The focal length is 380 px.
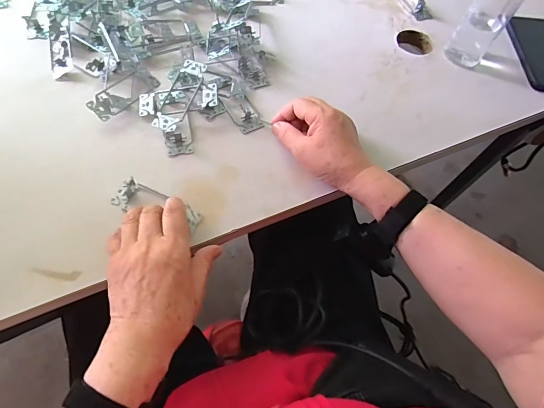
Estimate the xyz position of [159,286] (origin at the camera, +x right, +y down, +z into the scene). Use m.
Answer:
(-0.099, 0.071, 0.327)

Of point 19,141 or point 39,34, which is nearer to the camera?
point 19,141

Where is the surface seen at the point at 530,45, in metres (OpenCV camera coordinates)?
(0.431, -0.269, 0.641)

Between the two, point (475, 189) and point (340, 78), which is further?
point (475, 189)

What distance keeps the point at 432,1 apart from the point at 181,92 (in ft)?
1.74

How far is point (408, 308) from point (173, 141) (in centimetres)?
45.1

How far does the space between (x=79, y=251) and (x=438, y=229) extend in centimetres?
37.5

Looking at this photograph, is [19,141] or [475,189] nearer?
[19,141]

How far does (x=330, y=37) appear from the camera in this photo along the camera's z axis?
0.59m

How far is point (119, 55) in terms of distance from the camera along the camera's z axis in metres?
0.50

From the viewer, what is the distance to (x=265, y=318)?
51.5 cm

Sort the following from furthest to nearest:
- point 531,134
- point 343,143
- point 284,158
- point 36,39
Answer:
point 531,134 > point 36,39 > point 284,158 > point 343,143

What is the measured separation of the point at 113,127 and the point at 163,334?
11.07 inches

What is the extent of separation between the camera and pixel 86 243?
0.40 metres

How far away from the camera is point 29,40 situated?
519 millimetres

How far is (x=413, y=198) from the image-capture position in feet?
1.35

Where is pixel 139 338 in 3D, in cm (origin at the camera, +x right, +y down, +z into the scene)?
(-11.0, 10.9, 31.1)

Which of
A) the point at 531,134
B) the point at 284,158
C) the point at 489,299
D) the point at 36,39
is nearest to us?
the point at 489,299

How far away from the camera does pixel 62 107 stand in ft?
1.57

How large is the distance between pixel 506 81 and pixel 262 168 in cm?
39.8

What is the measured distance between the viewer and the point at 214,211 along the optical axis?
1.433ft

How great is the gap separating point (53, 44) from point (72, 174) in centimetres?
22.7

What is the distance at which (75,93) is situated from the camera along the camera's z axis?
1.597 ft
